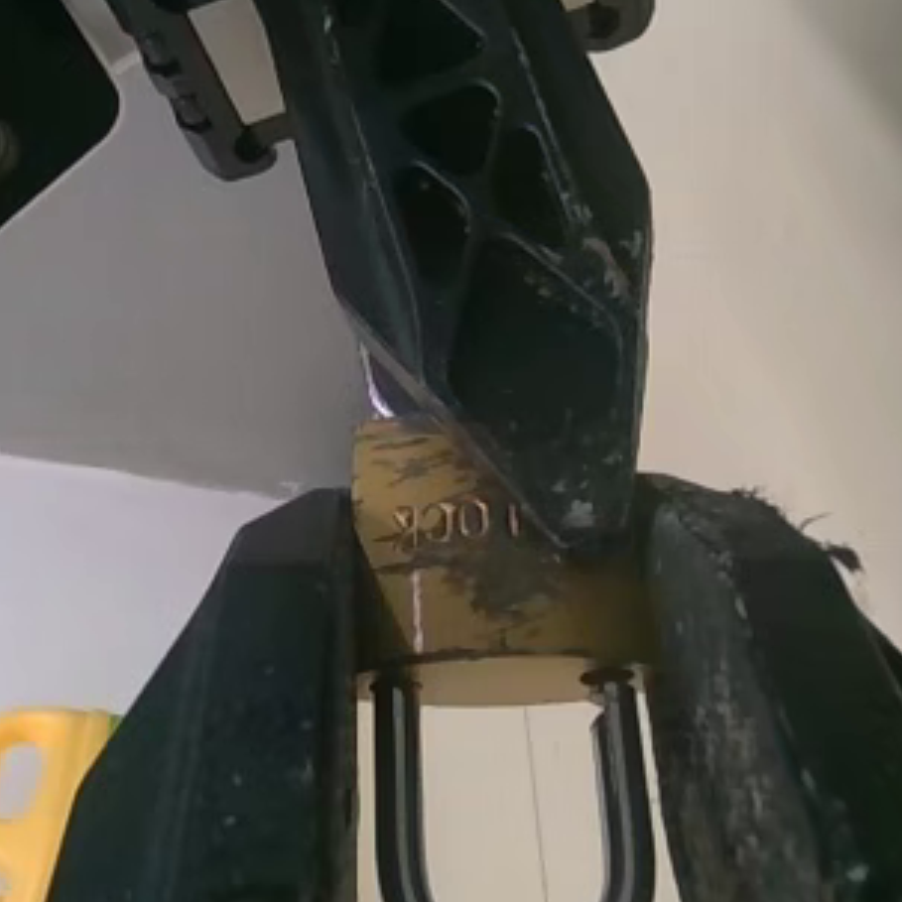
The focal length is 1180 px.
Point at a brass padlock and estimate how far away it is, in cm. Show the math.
Location: (489, 617)
Edge pixels: (370, 562), (635, 562)
Apparent size = 635 - 370 = 265 px
Actual size ≈ 2.0 cm
Distance from the camera = focal length × actual size / apparent size = 1180 × 2.0 / 265 = 8.9 cm
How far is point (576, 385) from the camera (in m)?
0.092
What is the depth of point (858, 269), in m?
0.235
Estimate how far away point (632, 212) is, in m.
0.095
